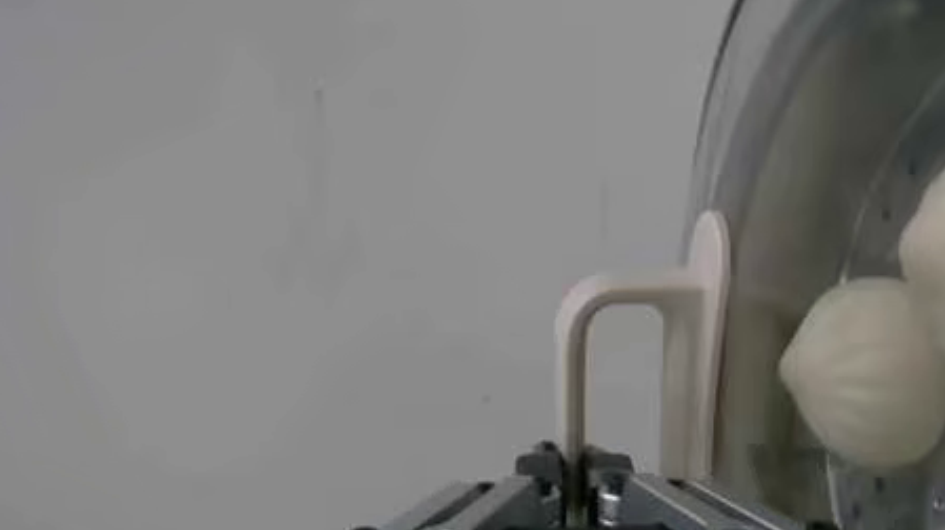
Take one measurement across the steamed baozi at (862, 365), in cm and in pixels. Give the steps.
Physical size: about 7.2 cm
Edge pixels: (823, 296), (915, 459)
Size in pixels = sqrt((915 - 823)^2 + (459 - 296)^2) = 187 px
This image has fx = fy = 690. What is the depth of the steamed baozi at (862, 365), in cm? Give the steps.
Depth = focal length * physical size / size in pixels = 690 * 7.2 / 187 = 26.6 cm
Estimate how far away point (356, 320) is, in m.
0.545
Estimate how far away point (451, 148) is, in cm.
52.5
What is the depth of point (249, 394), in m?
0.552
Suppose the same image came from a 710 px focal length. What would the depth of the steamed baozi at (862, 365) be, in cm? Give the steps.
Depth = focal length * physical size / size in pixels = 710 * 7.2 / 187 = 27.3 cm
